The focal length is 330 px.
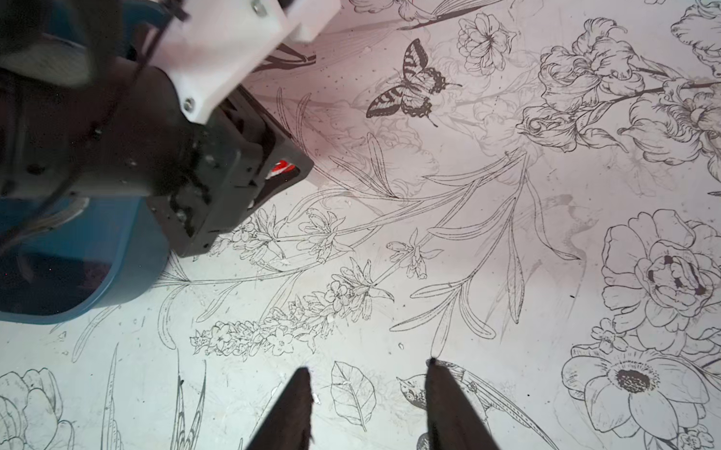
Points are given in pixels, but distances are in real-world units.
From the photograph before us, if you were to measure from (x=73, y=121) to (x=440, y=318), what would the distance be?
0.805ft

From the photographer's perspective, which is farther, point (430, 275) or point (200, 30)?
point (430, 275)

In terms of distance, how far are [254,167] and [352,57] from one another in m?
0.21

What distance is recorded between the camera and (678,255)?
0.25 meters

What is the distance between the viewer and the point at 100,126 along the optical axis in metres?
0.12

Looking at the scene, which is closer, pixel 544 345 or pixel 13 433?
pixel 544 345

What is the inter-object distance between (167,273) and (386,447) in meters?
0.22

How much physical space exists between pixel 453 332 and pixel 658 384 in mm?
150

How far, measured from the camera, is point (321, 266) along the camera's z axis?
28.2 cm

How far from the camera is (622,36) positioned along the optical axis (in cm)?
28.8

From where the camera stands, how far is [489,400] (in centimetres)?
25.3

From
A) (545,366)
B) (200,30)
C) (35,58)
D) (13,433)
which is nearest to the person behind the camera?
(35,58)

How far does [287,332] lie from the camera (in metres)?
0.28

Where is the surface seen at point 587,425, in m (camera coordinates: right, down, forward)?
(0.166, 0.135, 0.243)

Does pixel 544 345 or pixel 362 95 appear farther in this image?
pixel 362 95

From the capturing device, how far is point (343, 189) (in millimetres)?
292

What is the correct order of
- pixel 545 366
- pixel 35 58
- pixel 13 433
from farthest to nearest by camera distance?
pixel 13 433
pixel 545 366
pixel 35 58

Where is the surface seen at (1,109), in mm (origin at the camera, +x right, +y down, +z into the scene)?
(-106, -32, 98)

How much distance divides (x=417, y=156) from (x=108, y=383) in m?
0.31

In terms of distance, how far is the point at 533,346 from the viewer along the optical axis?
0.837ft

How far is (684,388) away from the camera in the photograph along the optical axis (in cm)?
24.0

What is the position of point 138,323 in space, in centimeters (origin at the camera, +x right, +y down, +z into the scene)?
(-18.8, 7.7, 29.0)

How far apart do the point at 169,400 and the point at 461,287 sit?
9.83 inches
